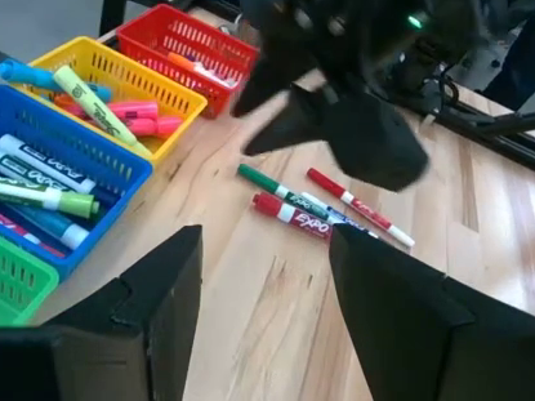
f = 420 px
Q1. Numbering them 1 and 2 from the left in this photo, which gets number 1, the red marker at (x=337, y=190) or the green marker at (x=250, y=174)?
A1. the green marker

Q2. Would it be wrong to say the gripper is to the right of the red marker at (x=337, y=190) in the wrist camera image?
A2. yes

